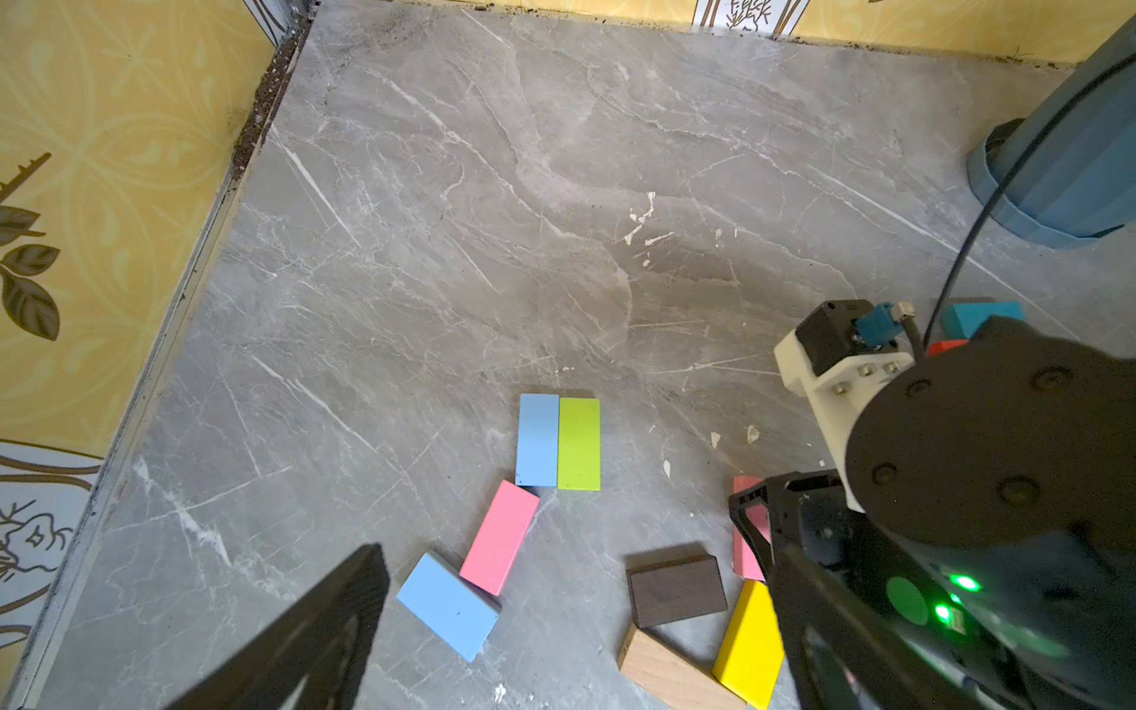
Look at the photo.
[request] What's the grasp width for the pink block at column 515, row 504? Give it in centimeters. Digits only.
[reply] 2.8
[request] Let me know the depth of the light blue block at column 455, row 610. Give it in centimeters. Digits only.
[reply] 24.6
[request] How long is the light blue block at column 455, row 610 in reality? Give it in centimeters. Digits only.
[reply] 6.0
